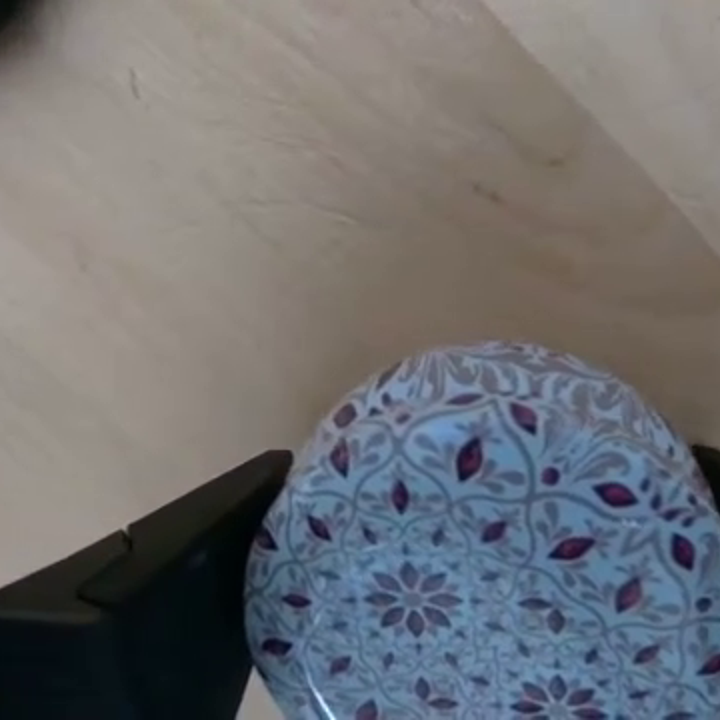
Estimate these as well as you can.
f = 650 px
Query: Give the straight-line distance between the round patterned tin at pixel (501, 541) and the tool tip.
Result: 3.5 centimeters.
